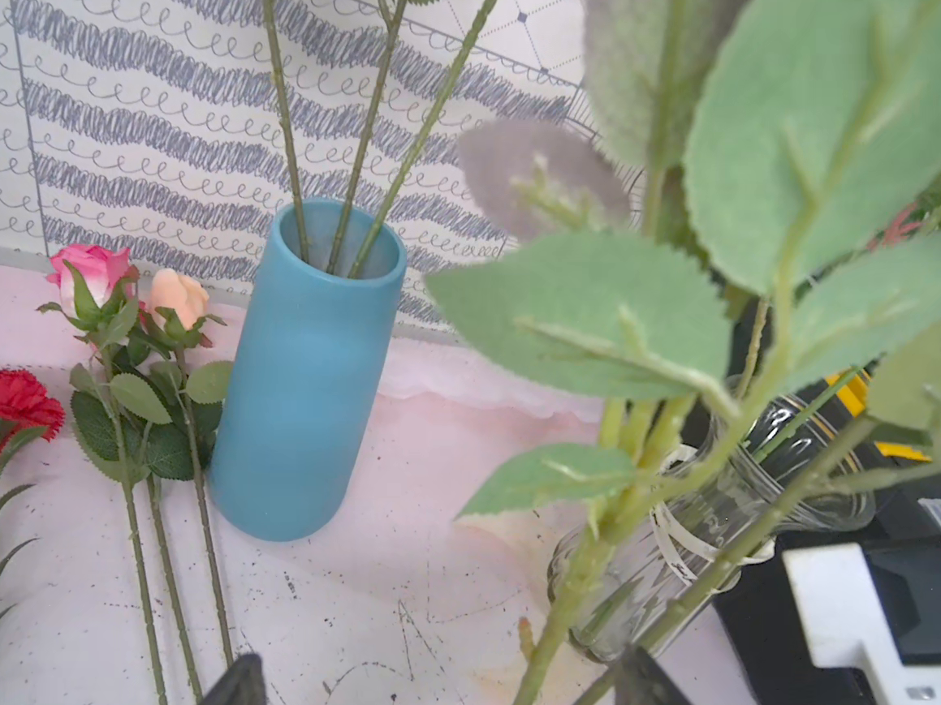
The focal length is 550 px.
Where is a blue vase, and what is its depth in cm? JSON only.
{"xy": [319, 319], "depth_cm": 26.6}
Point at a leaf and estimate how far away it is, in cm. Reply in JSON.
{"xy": [899, 8], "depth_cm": 5.1}
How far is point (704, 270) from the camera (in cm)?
7.0
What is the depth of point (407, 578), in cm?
40.9
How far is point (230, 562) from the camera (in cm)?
37.0
